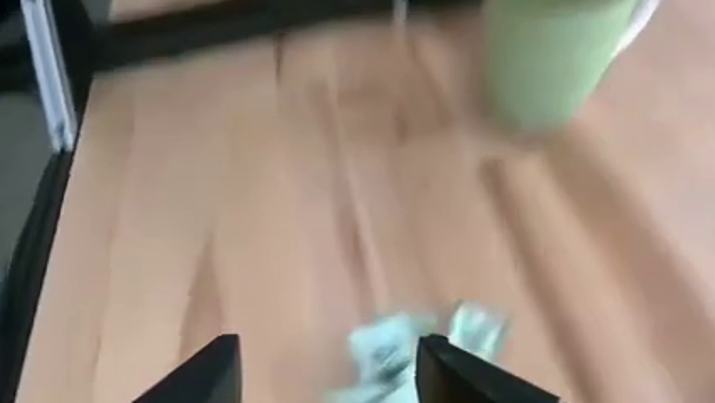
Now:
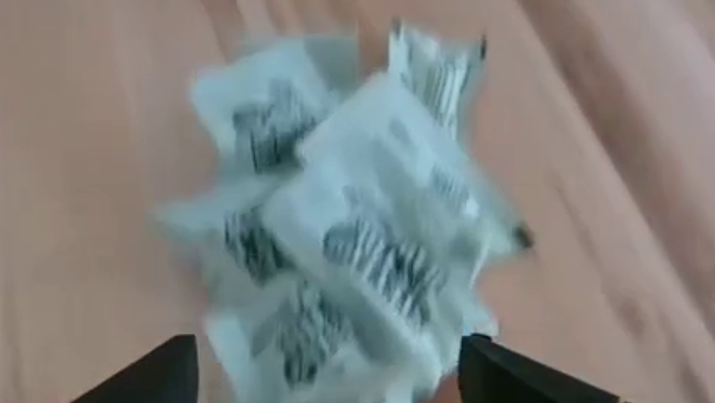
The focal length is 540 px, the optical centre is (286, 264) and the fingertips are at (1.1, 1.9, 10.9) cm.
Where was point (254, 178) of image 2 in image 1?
[378, 386]
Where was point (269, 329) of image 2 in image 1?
out of view
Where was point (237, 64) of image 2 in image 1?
[372, 326]
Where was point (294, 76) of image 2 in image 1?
[402, 336]
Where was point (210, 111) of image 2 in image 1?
[359, 350]
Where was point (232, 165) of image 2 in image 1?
[370, 384]
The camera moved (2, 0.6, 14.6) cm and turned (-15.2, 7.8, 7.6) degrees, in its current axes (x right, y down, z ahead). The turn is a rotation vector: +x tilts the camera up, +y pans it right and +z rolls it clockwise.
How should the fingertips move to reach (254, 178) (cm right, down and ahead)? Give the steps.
Same point in image 1: (378, 386)
Lens distortion: small
With the camera's turn undone = (378, 386) rotated by (15.2, -7.8, -7.6) degrees = (308, 232)
Disparity in x = 308 − 254 = 54 px
Pixels from centre = 308 − 286 = 22 px
Depth = (focal length × move right − pixels from centre × move ahead) / disparity = (540 × 2 − 22 × 14.6) / 54 = (1080 − 321.2) / 54 = 758.8 / 54 = 14.1 cm
Right of the camera = (x − centre x) × depth / focal length = (254 − 286) × 14.1 / 540 = -0.8 cm
Down from the camera = (y − centre y) × depth / focal length = (178 − 264) × 14.1 / 540 = -2.2 cm
Offset = (right, down, depth) − fingertips = (-0.8, -2.2, 14.1) − (1.1, 1.9, 10.9) = (-1.9, -4.1, 3.2) cm
Between the fingers? no
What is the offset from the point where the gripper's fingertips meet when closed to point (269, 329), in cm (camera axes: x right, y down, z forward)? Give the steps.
Same point in image 1: out of view, so can't triangulate
Depth ≈ 13.0 cm
Right of the camera = (x − centre x) × depth / focal length = (269 − 286) × 13.0 / 540 = -0.4 cm
Down from the camera = (y − centre y) × depth / focal length = (329 − 264) × 13.0 / 540 = 1.6 cm
Offset = (right, down, depth) − fingertips = (-0.4, 1.6, 13.0) − (1.1, 1.9, 10.9) = (-1.5, -0.3, 2.1) cm
Between the fingers? no
